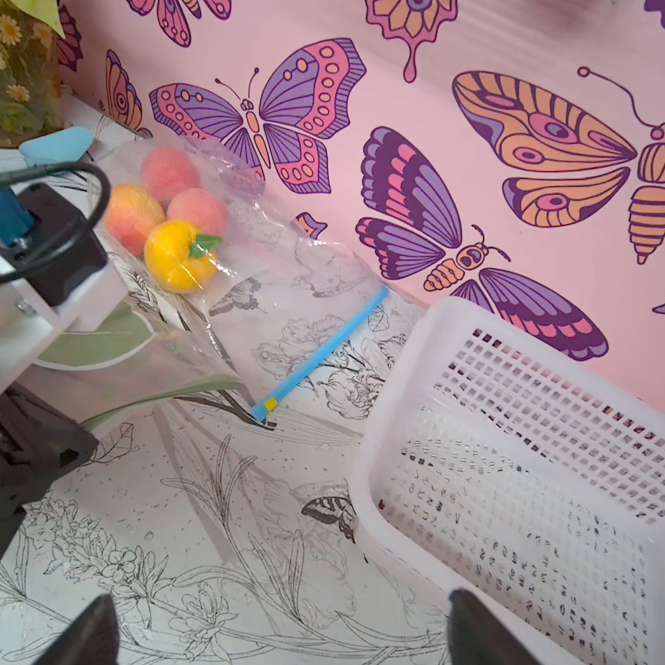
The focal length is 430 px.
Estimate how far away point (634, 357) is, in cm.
51.7
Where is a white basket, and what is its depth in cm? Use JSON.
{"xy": [529, 486], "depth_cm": 44.5}
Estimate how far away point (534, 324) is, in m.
0.55
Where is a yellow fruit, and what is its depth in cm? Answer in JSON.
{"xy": [181, 268], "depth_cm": 43.4}
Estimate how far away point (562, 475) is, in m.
0.45
